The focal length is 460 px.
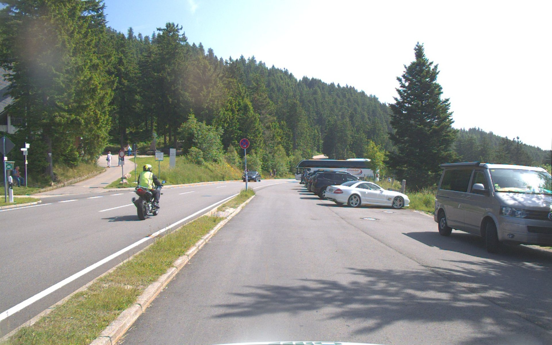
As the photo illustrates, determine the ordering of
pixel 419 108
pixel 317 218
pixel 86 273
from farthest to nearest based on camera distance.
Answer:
pixel 419 108 > pixel 317 218 > pixel 86 273

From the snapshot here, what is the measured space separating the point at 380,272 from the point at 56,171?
37.3 m

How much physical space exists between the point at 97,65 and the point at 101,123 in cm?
823

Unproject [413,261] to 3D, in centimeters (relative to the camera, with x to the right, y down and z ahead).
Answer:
(238, 157, 831)

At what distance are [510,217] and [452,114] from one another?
27851 mm

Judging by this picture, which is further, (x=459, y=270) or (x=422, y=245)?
(x=422, y=245)

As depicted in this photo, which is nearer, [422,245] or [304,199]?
[422,245]

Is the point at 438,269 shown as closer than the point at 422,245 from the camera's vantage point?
Yes

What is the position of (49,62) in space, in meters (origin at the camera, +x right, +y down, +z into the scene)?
(-16.91, -7.47, 34.02)

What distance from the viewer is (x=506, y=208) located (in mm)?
9915

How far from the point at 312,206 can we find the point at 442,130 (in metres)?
17.7

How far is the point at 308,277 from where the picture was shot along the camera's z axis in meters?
6.99

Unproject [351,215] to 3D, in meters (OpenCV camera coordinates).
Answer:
(2.76, 1.71, 18.08)

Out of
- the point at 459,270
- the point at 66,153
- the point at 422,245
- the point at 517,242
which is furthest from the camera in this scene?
the point at 66,153

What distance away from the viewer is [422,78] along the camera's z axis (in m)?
36.8

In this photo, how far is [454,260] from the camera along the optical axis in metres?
8.84

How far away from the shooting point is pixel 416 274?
23.4 feet

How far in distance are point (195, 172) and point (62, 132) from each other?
23666 millimetres

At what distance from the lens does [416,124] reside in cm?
3696

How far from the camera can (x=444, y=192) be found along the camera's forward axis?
13.4m

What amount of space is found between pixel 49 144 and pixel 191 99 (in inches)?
1602

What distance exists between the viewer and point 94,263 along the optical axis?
7.49 meters

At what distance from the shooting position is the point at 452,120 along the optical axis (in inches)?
1415
